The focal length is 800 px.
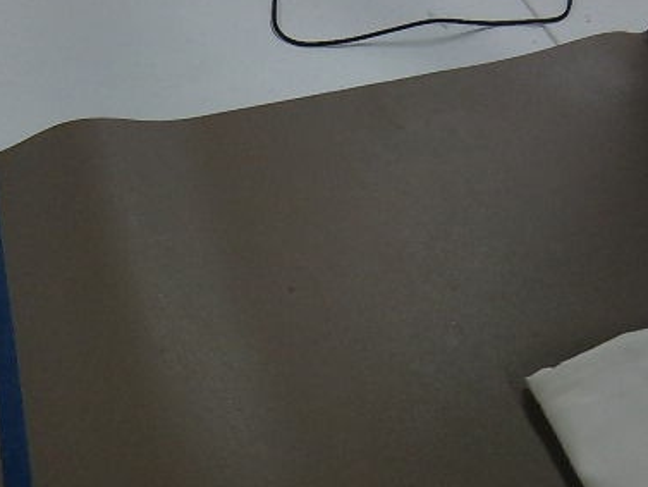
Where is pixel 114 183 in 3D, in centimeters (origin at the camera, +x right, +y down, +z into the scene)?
(-9.9, -2.8, 37.8)

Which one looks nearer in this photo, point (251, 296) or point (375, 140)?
point (251, 296)

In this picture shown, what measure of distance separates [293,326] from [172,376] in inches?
2.13

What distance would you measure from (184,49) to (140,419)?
1.255ft

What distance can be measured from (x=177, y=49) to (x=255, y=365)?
0.36 metres

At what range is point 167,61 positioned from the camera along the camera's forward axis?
0.61 m

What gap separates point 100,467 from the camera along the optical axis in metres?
0.29

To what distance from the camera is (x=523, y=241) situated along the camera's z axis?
14.45 inches

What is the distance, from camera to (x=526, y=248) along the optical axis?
14.36 inches

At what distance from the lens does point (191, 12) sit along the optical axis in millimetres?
644

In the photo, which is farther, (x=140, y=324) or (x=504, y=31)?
(x=504, y=31)

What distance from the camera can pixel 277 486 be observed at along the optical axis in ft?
0.94

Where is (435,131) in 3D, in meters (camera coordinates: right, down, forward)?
(0.056, -0.056, 0.411)

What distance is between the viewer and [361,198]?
38.0 centimetres

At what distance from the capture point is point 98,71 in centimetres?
59.5

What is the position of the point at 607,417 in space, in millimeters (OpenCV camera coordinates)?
(110, 68, 310)

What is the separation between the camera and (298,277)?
1.142 feet

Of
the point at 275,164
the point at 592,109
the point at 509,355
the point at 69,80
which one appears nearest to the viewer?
the point at 509,355

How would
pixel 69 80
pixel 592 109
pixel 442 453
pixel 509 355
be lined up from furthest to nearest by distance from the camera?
1. pixel 69 80
2. pixel 592 109
3. pixel 509 355
4. pixel 442 453

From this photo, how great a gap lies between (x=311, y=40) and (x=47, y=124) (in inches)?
8.27

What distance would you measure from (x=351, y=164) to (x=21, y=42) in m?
0.34

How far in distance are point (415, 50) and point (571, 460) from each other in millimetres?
404

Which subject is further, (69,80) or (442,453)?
(69,80)
